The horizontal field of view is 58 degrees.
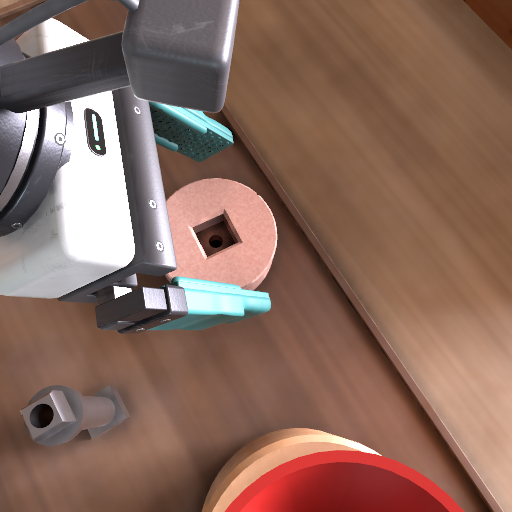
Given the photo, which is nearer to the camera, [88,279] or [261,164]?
[88,279]

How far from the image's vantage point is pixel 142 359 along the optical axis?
0.947ft

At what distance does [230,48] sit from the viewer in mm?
103

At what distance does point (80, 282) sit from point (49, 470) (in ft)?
0.53

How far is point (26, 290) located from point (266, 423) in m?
0.17

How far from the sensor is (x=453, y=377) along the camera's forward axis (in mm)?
303

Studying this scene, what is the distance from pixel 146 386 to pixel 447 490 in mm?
191

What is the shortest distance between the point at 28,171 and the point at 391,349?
9.26 inches

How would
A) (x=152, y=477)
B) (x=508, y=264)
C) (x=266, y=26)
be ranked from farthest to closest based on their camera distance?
(x=266, y=26) → (x=508, y=264) → (x=152, y=477)

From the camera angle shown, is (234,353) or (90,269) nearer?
(90,269)

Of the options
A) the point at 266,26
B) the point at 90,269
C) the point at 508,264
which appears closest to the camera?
the point at 90,269

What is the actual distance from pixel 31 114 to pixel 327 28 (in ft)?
1.03

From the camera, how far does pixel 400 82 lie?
0.37m

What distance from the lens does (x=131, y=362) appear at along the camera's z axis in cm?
28.8

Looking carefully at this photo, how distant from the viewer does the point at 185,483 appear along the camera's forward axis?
10.59 inches

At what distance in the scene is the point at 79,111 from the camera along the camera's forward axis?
0.532 feet

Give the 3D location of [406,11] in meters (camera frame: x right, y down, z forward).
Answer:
(0.128, -0.209, 0.395)

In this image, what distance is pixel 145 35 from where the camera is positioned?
99mm

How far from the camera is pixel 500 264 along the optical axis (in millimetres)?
329

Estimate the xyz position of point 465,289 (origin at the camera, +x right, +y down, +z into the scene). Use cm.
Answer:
(14.6, 2.3, 32.2)

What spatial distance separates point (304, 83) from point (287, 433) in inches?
10.31

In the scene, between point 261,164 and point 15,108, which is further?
point 261,164

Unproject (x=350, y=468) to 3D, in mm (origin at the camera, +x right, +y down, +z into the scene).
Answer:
(35, 79, 171)
